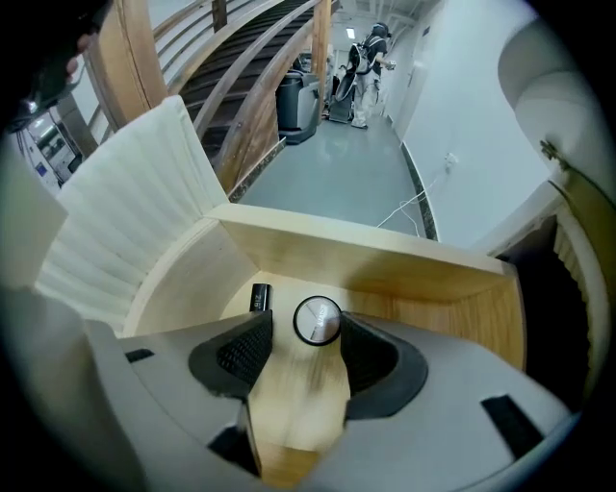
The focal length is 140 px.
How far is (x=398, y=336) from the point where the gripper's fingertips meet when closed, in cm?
7.3

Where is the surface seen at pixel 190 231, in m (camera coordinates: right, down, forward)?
(-0.086, -0.009, 0.089)

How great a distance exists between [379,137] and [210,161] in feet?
6.744

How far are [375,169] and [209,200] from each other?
1.448m

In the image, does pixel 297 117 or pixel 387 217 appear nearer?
pixel 387 217

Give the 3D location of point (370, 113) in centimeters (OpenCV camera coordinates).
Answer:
(88.7, -185.6, 157.0)

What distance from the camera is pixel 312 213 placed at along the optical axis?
0.897 meters

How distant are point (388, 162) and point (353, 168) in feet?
1.546

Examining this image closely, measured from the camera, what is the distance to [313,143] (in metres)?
1.372

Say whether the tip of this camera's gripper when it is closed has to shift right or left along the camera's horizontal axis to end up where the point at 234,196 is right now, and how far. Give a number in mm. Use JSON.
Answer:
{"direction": "left", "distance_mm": 481}

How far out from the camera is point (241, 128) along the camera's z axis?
70.9cm

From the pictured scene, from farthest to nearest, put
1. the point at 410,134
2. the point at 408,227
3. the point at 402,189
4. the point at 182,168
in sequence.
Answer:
the point at 410,134 → the point at 402,189 → the point at 408,227 → the point at 182,168

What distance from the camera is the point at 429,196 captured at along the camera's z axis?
0.856 metres

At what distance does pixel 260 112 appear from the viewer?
0.796m

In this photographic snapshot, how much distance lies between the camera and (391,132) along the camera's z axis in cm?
182.4

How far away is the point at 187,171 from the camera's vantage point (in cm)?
6.5

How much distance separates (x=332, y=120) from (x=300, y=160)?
134.3 cm

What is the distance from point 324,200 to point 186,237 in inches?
37.13

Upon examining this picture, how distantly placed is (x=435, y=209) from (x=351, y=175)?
683 mm

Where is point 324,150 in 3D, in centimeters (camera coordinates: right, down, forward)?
(17.0, -93.6, 130.8)

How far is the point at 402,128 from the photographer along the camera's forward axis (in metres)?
1.492

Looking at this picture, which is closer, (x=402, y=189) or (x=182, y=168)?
(x=182, y=168)

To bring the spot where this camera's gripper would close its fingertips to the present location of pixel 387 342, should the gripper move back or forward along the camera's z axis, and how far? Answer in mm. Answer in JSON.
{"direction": "back", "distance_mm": 55}

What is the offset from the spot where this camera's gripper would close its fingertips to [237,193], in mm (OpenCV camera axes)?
(-473, -393, 797)

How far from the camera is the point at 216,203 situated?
0.104 meters

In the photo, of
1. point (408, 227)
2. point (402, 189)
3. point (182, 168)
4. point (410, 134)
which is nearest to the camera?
point (182, 168)

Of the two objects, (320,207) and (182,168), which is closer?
(182,168)
